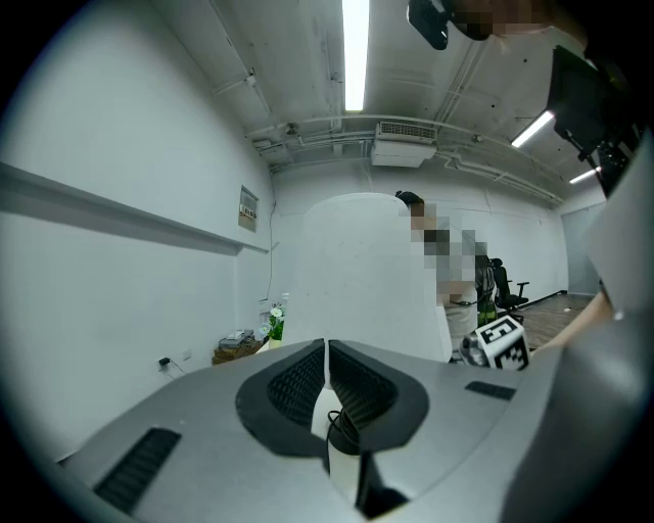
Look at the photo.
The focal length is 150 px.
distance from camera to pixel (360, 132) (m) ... 1.959
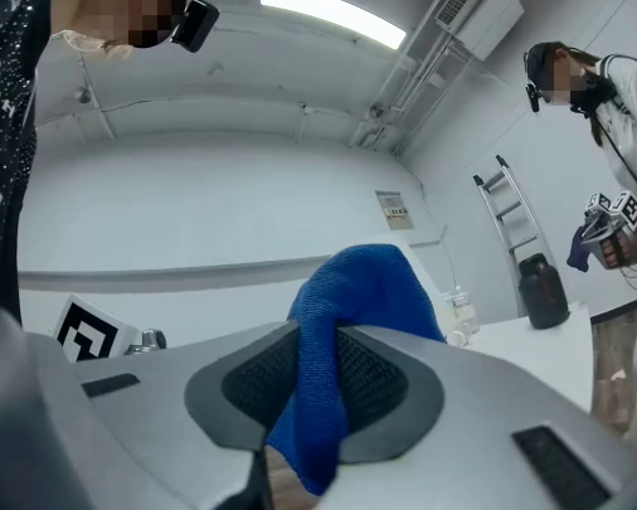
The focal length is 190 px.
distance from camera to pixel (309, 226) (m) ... 1.816
